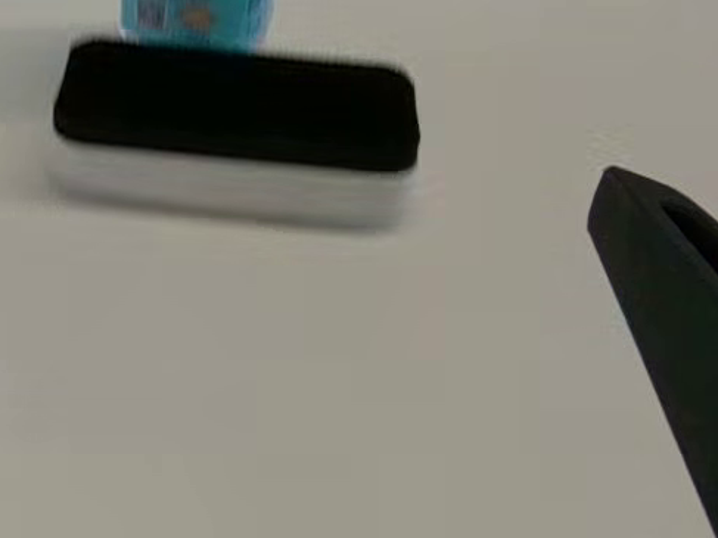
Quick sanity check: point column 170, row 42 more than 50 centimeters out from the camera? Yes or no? No
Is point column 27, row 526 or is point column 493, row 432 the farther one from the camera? Point column 493, row 432
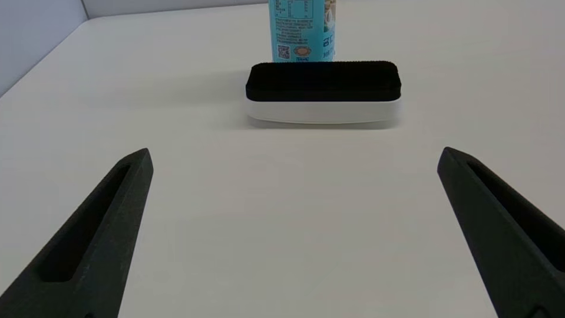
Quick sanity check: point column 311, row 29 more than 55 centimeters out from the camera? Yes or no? No
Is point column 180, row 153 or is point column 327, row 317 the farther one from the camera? Point column 180, row 153
